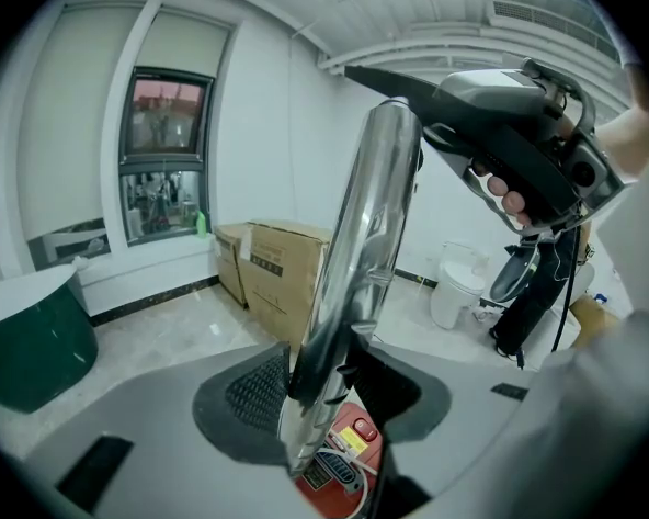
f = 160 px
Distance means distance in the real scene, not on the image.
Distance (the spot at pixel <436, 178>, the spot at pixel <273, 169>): 1.66 meters
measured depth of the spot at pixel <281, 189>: 1.59 meters
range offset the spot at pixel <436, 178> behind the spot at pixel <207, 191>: 0.21 meters
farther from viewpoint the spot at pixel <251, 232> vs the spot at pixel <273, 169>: The spot at pixel <273, 169>
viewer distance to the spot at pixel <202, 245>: 1.17 meters
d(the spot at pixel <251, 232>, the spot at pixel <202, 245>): 0.73 meters
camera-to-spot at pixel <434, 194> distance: 1.50 meters
